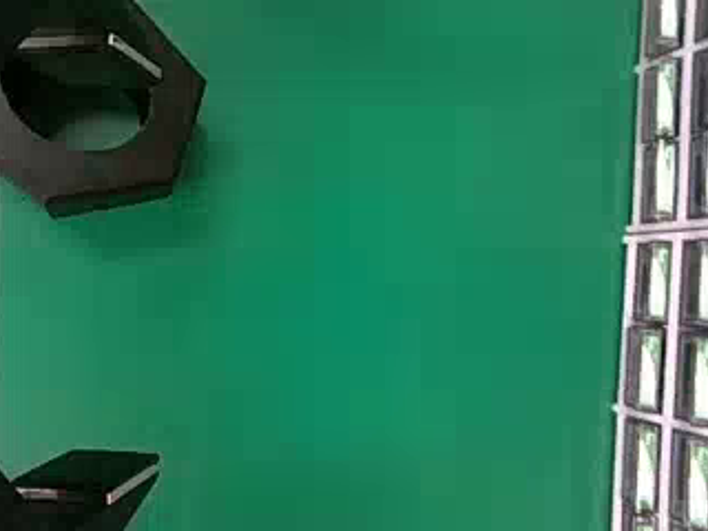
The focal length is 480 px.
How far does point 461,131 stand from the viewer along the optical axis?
1.262ft

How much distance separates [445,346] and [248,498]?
0.577 ft

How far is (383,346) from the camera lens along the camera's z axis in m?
0.35

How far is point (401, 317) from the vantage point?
0.36 m

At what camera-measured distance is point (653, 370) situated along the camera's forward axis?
39.4cm

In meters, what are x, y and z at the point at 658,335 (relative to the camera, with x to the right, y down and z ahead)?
(0.266, 0.061, 0.393)

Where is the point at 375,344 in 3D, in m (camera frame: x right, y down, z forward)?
(0.016, 0.058, 0.354)

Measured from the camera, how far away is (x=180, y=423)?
0.32 metres

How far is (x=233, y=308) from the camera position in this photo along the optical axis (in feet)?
1.08

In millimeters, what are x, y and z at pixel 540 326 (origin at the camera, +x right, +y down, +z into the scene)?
(162, 53, 400)

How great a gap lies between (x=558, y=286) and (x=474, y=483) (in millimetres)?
181

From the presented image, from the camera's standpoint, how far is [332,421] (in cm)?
34.1

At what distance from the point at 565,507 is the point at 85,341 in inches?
15.66

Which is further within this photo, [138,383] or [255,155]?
[255,155]

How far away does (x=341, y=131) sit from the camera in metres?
0.36

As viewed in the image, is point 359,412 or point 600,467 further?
point 600,467

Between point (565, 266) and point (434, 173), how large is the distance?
0.15 m

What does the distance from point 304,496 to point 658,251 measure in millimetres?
358

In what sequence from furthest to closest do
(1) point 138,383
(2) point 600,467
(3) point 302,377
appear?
(2) point 600,467 > (3) point 302,377 > (1) point 138,383

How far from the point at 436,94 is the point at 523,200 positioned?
115 millimetres

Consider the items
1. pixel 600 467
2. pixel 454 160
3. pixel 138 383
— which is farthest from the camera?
pixel 600 467

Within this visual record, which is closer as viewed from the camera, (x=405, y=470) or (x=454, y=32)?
(x=405, y=470)

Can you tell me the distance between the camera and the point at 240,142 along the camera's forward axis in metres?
0.34
